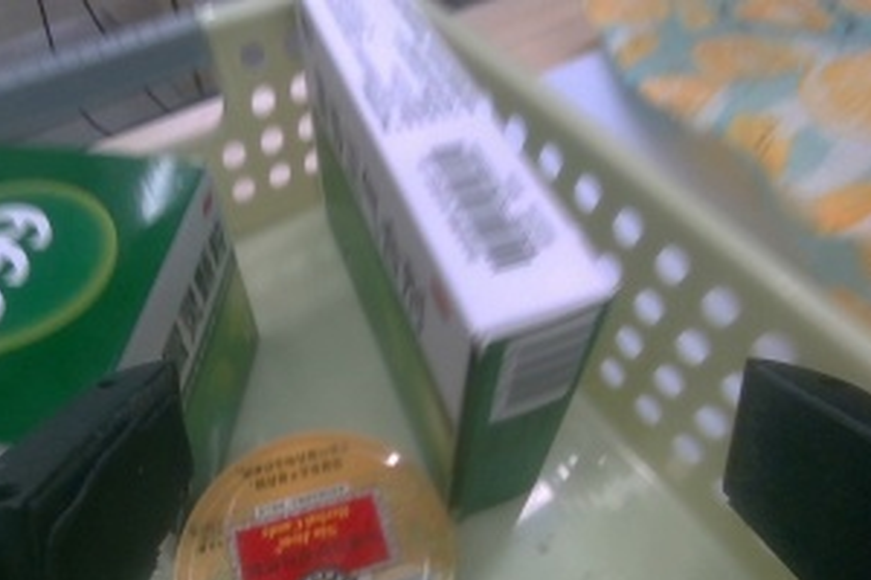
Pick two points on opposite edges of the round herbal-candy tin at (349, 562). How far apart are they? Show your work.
True span ≈ 6.8 cm
Opposite edges: (178, 562), (454, 562)
Span in the image = 454 - 178 = 276 px
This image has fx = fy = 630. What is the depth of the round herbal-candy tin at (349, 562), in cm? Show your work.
Distance = focal length * true span / span in the image = 630 * 6.8 / 276 = 15.5 cm
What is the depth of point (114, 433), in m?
0.075
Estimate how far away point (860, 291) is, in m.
0.232
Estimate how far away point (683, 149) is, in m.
0.280
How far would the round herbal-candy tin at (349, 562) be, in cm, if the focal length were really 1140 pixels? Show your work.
Distance = focal length * true span / span in the image = 1140 * 6.8 / 276 = 28.1 cm
